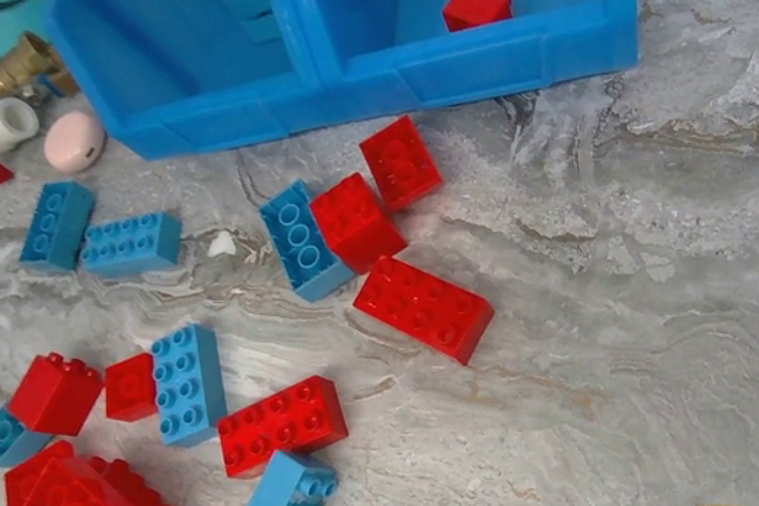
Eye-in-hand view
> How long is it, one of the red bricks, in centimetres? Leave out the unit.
7
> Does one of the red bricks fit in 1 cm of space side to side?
no
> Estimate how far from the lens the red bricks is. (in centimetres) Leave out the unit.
28
